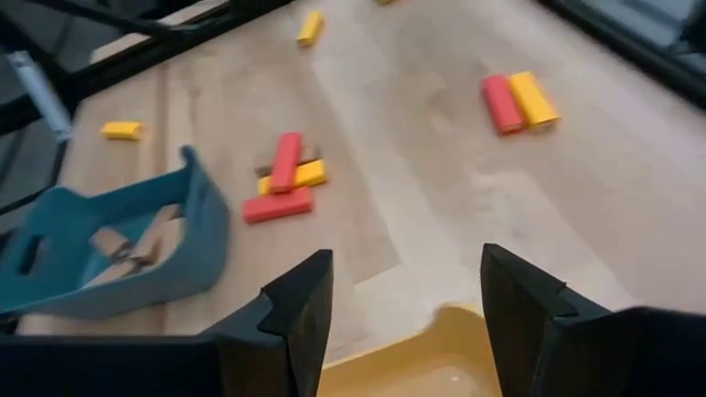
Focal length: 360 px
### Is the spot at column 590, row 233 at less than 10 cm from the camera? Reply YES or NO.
NO

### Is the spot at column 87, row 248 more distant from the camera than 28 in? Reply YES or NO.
NO

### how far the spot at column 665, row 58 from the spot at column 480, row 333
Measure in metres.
0.328 m

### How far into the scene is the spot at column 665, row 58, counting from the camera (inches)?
13.2 in

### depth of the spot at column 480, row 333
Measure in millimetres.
217 mm

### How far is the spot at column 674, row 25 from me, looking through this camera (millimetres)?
1419 mm

